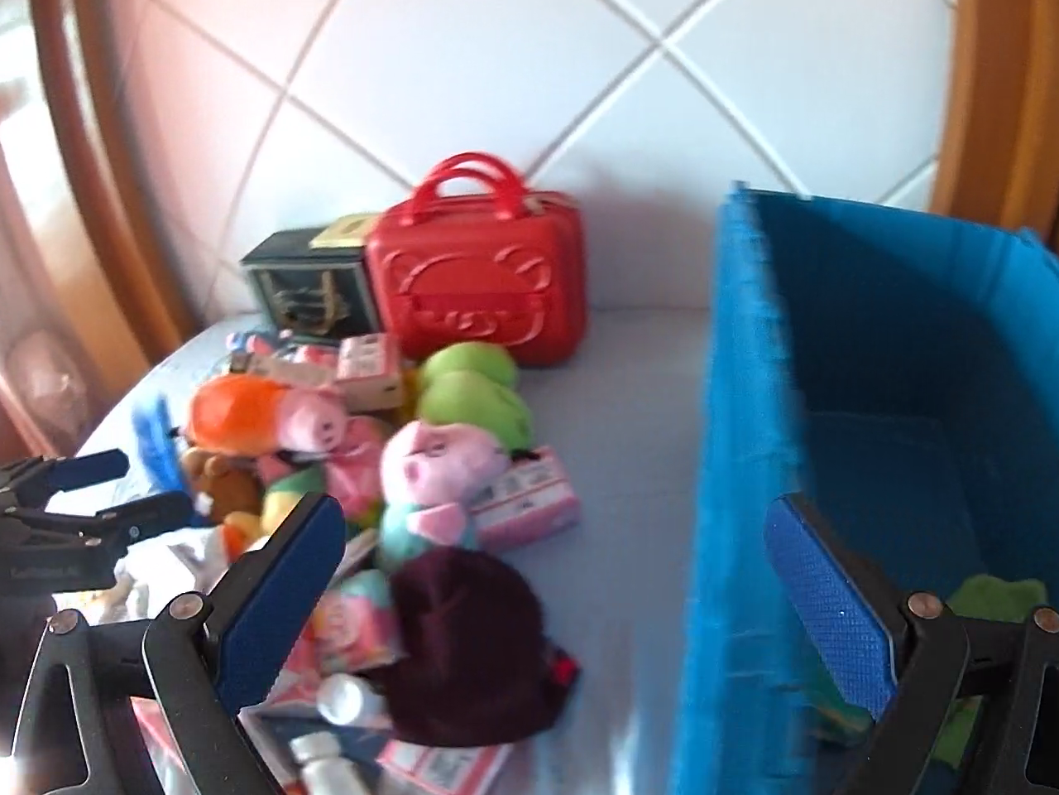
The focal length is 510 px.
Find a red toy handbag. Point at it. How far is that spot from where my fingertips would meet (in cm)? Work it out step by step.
Where the fingertips would meet: pixel (561, 488), depth ~ 12.9 cm
Red toy handbag: pixel (490, 265), depth ~ 64.7 cm
Forward = object depth - fingertip depth = 64.7 - 12.9 = 51.8 cm
Right of the fingertips ~ -8.7 cm
Down from the fingertips ~ -14.2 cm
Total distance = sqrt(forward**2 + right**2 + down**2) = sqrt(51.8**2 + (-8.7)**2 + (-14.2)**2) = 54.4 cm
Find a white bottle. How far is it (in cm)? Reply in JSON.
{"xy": [347, 702], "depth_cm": 31.1}
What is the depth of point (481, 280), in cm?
66.0
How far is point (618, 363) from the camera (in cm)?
75.4
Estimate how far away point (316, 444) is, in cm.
47.7
